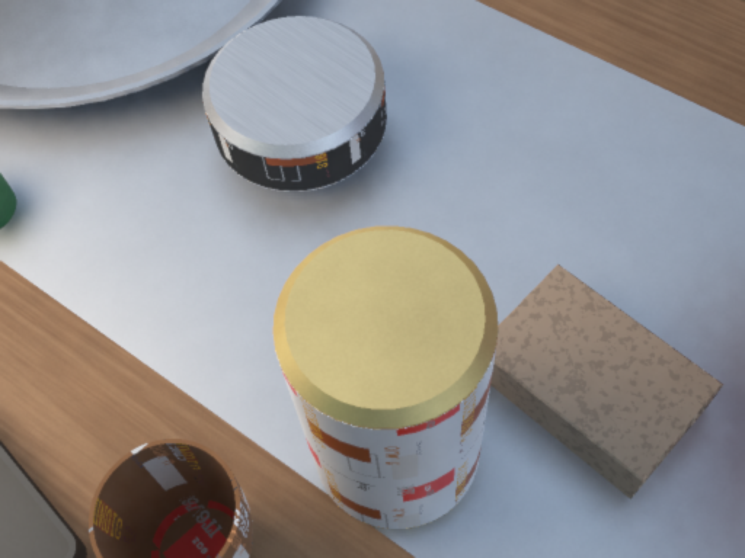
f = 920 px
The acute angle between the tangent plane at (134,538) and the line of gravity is 10 degrees.
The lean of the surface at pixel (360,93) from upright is 90 degrees.
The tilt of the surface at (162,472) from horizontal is 86 degrees.
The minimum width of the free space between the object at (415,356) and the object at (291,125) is 98 millimetres.
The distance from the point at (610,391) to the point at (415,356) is 125 millimetres.
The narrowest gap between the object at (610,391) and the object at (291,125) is 106 millimetres.
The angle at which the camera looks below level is 61 degrees.
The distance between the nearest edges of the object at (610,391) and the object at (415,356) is 14 millimetres.
